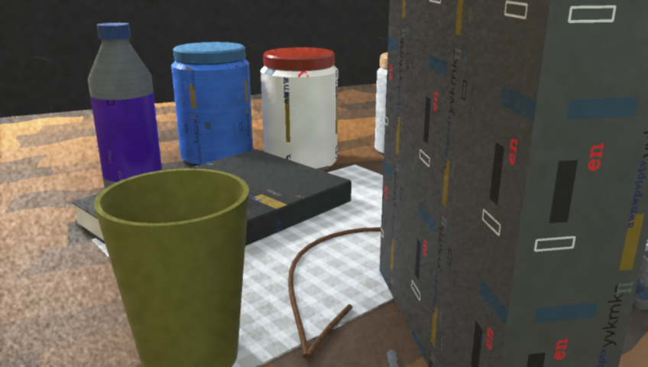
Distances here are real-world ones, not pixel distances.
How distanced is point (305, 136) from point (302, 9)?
47.9cm

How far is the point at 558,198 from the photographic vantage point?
8.50 inches

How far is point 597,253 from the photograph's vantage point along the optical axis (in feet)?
0.749

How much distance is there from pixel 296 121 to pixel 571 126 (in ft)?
1.440

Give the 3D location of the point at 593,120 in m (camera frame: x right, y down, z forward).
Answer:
(0.098, -0.023, 0.206)

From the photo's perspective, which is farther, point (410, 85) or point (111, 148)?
point (111, 148)

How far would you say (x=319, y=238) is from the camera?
48.7 cm

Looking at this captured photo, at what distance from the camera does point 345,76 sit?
1.111 meters

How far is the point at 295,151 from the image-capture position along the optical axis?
2.092 feet

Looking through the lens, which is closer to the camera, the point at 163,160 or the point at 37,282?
the point at 37,282

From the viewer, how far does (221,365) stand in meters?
0.328

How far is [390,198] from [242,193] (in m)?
0.123

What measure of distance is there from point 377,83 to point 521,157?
492 mm

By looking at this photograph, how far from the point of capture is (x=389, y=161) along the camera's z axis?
1.298 feet

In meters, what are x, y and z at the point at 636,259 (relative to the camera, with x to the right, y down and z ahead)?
(0.128, 0.031, 0.233)

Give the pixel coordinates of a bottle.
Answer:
(123, 108)

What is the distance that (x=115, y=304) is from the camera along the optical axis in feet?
1.325

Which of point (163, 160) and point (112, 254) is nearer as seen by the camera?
point (112, 254)

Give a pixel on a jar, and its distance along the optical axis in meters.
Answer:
(300, 105), 0.619 meters
